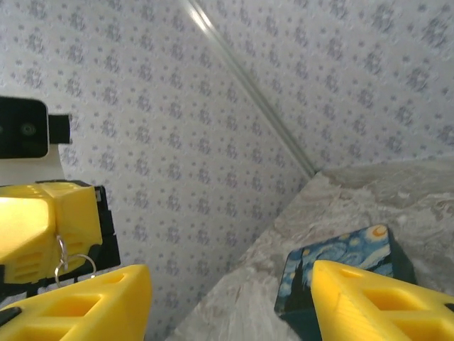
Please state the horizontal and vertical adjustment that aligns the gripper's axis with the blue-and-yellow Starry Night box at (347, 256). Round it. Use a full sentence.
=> The alignment correction needed for the blue-and-yellow Starry Night box at (347, 256) in the tool frame is 17 cm to the right and 21 cm down.
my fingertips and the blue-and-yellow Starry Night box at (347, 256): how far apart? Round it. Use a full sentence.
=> The straight-line distance between the gripper tips and the blue-and-yellow Starry Night box at (347, 256) is 35 cm.
